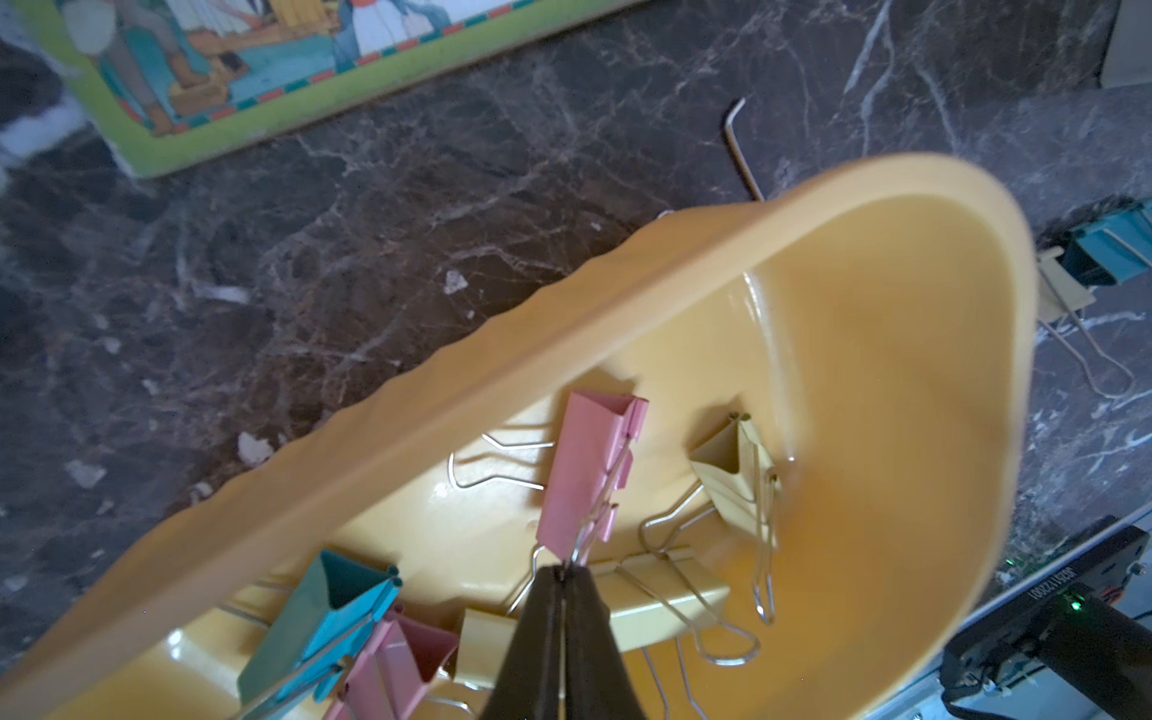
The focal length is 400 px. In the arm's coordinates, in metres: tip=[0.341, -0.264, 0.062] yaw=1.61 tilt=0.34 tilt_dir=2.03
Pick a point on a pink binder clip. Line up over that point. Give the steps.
Pink binder clip: pixel (585, 473)
Spot straight below the gripper: (521, 476)
Offset right in the picture ≈ 0.015 m
Offset up in the picture ≈ 0.010 m
Picture right, in the arm's axes = (cos(yaw), sin(yaw)) = (cos(1.61), sin(1.61)) = (-0.039, 0.999)
Picture up, in the arm's axes = (-sin(yaw), cos(yaw)) = (-0.999, -0.039)
Move = offset right × picture right + offset up × picture up = 0.015 × (-0.039, 0.999) + 0.010 × (-0.999, -0.039) = (-0.011, 0.015) m
New position = tip + move = (0.341, -0.264) + (-0.011, 0.015) = (0.330, -0.249) m
Distance to move = √((-0.011)² + 0.015²) = 0.019 m
Lined up before moving (within 0.02 m)? 0.019 < 0.02, so yes
